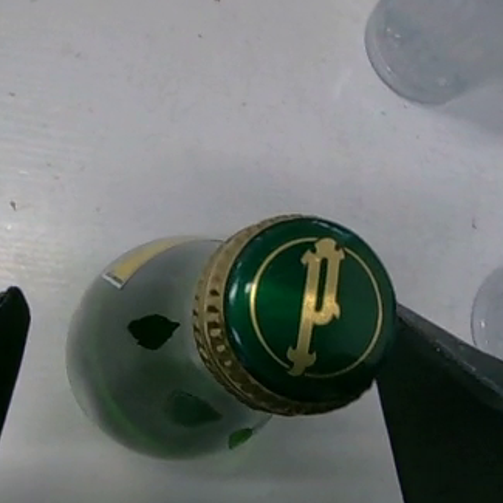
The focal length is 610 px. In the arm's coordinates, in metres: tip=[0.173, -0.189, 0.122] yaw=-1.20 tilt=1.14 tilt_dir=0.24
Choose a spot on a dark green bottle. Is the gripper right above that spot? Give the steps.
Dark green bottle: at (256, 355)
Spot straight below the gripper: (196, 311)
Error right in the picture ~ -0.006 m, ignoring height (the point only appears right of the landing spot because of the viewpoint)
Error up in the picture ~ -0.014 m
Picture right, in the arm's axes = (cos(yaw), sin(yaw)) = (cos(-1.20), sin(-1.20)) = (0.362, -0.932)
Picture up, in the arm's axes = (-sin(yaw), cos(yaw)) = (0.932, 0.362)
Move = error right * picture right + error up * picture up = -0.006 * (0.362, -0.932) + (-0.014) * (0.932, 0.362) = (-0.015, 0.001) m
Goal = tip + move = (0.173, -0.189) + (-0.015, 0.001) = (0.158, -0.188) m
Distance to move = sqrt((-0.015)**2 + 0.001**2) = 0.015 m
Lined up (within 0.02 m)? 0.015 < 0.02, so yes
